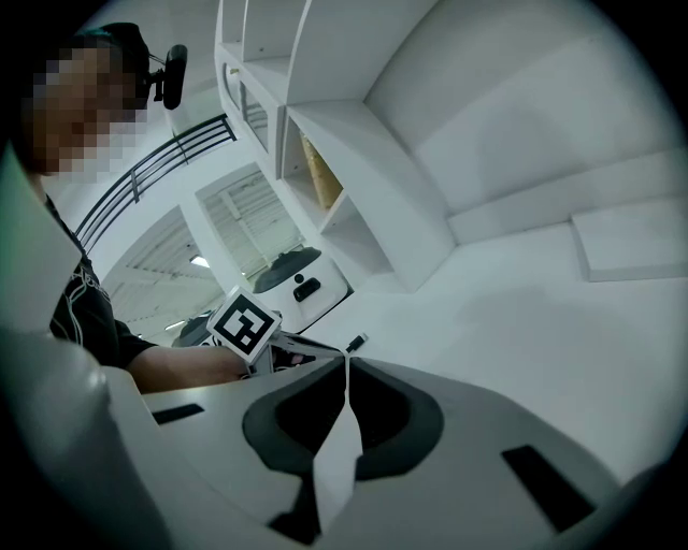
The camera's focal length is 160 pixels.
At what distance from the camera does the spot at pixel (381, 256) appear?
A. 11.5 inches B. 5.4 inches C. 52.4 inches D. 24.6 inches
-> D.
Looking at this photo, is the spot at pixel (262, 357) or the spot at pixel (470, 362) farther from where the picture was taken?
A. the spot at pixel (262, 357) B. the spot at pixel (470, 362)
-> A.
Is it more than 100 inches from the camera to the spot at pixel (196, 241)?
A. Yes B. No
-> B.
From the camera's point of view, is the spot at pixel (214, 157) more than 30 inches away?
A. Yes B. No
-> A.
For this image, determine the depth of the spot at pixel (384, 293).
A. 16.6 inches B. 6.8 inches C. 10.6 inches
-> A.
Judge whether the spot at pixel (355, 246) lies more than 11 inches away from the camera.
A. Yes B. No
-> A.
